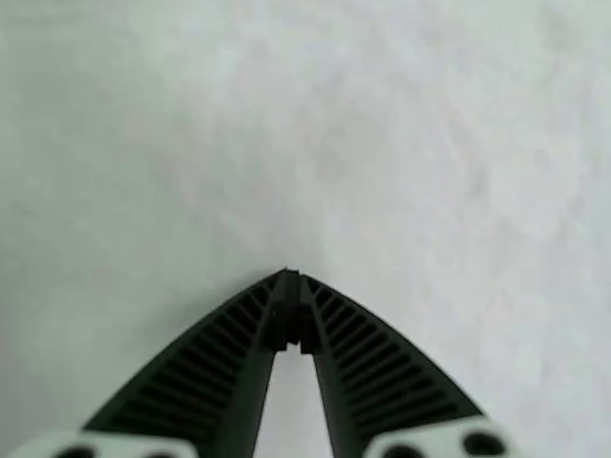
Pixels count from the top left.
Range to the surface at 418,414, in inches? 3.3 inches
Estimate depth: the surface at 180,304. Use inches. 5.2 inches
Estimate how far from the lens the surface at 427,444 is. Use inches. 2.9 inches
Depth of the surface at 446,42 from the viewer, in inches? 4.5 inches
